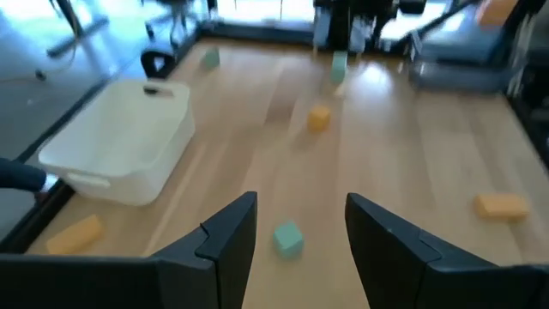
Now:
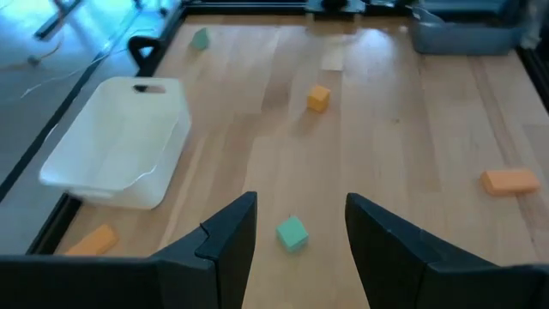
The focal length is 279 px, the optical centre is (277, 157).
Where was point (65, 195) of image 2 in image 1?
[60, 181]
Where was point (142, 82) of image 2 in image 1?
[154, 86]
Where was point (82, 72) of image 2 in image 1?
[86, 90]
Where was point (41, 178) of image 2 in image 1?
[40, 159]
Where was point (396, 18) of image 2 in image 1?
[394, 58]
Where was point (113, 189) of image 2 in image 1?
[112, 175]
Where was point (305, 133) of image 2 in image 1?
[305, 147]
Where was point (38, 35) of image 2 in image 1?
[49, 53]
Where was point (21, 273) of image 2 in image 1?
on the gripper
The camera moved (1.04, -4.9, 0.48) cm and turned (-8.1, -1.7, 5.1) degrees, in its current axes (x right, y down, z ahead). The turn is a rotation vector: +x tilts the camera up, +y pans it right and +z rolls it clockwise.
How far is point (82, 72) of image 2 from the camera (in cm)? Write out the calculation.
Match in image 1: (86, 90)
Lens distortion: small
Without the rotation = (86, 90) rotated by (8.1, 1.7, -5.1) degrees = (84, 66)
Parallax in y = 66 - 72 = -6 px, too small to triangulate
Depth ≈ 220.9 cm
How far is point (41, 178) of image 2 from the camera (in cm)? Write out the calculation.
Match in image 1: (40, 159)
Lens distortion: small
Without the rotation = (40, 159) rotated by (8.1, 1.7, -5.1) degrees = (52, 140)
Parallax in y = 140 - 178 = -38 px
Pixels from centre = 140 - 157 = -17 px
Depth = (focal length × move down - pixels from centre × move ahead) / parallax = (279 × (-4.9) - (-17) × 0.48) / (-38) = (-1367.1 - (-8.16)) / (-38) = -1358.94 / (-38) = 35.8 cm
